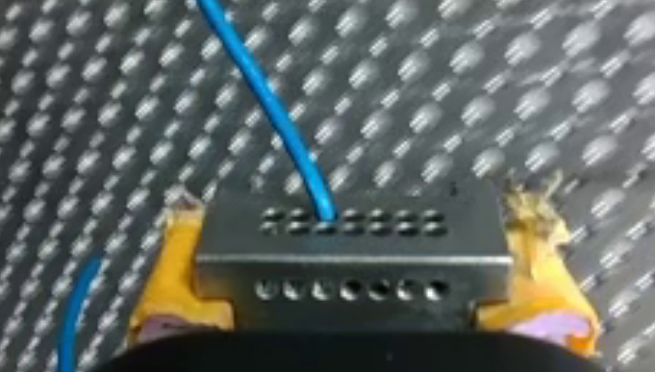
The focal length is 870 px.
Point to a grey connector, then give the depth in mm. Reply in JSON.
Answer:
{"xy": [350, 258], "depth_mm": 121}

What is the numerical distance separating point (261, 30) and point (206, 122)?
0.161ft

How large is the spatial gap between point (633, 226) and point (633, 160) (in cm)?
2.6

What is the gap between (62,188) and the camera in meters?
0.412

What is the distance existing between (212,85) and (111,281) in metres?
0.119

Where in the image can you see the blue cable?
[217,21]

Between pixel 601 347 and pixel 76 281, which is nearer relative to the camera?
pixel 601 347

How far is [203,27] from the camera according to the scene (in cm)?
35.7

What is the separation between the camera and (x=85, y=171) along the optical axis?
40.3 cm

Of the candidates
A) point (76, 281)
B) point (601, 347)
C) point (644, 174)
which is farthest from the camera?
point (76, 281)

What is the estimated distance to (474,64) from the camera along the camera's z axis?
0.320m

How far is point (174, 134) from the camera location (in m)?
0.379

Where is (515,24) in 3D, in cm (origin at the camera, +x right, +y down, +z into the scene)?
(6.7, -5.8, 31.0)

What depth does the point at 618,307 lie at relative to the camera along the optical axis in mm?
330

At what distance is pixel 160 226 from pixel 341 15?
0.134 m

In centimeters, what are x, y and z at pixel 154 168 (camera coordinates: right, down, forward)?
(-7.7, -0.8, 38.8)

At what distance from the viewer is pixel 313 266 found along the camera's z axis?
0.121m

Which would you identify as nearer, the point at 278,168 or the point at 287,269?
the point at 287,269

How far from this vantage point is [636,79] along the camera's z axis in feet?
0.987
